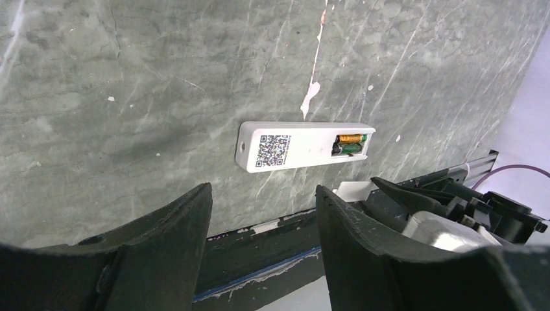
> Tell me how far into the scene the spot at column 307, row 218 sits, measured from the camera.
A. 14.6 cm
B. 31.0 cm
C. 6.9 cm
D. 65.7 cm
B.
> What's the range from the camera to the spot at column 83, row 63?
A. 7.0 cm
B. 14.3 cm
B.
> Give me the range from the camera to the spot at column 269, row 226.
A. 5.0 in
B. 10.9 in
B.
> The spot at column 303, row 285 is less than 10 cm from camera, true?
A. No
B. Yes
A.
